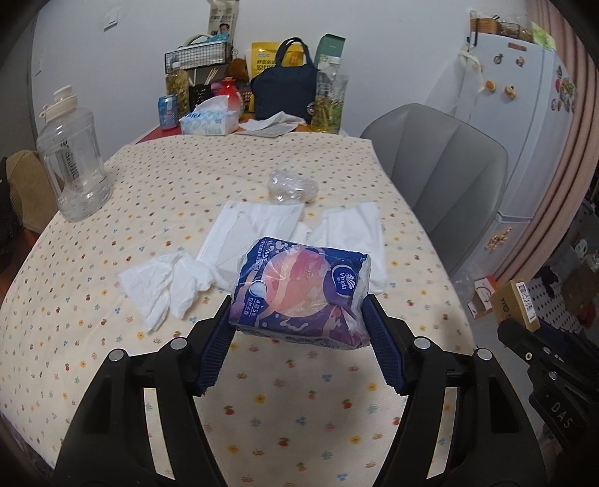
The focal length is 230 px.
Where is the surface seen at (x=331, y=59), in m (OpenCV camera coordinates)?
(0.088, -0.486, 0.477)

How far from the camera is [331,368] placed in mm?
164

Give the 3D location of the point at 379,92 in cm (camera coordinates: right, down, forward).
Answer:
(37.9, -69.0, 87.3)

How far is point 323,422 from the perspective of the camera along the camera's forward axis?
130 millimetres

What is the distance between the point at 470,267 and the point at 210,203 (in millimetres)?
1227

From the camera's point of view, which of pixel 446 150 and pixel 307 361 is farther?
pixel 446 150

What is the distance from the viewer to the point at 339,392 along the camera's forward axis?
15.0 cm

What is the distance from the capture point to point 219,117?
19.14 inches

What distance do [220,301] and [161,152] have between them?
0.44 metres

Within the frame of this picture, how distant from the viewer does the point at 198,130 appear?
50.5 cm

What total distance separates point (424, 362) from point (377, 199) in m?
0.33

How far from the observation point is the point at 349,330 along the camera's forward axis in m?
0.10

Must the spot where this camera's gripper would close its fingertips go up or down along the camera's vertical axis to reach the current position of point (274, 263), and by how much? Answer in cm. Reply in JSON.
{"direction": "up", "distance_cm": 2.2}

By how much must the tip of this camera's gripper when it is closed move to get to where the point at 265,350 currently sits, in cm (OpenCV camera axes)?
(-2.7, 5.6, 4.1)

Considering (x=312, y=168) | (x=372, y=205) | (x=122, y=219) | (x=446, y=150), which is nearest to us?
(x=372, y=205)

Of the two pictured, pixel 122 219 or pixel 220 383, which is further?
pixel 122 219

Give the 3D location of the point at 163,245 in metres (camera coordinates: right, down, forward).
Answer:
(-0.163, 0.007, 0.242)

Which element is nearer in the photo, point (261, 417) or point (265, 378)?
point (261, 417)

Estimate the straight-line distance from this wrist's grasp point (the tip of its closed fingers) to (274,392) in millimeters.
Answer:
84

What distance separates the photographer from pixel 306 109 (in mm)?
618

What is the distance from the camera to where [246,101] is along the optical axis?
0.72m

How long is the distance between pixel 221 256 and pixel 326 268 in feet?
0.39

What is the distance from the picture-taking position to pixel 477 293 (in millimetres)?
1003

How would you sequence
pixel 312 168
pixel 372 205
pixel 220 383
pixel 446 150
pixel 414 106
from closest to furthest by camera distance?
pixel 220 383 < pixel 372 205 < pixel 312 168 < pixel 446 150 < pixel 414 106

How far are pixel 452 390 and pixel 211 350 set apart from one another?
210 millimetres

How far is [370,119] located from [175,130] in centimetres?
86.1

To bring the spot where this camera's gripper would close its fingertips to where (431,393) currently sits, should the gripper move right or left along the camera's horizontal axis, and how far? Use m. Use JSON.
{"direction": "right", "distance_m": 0.038}
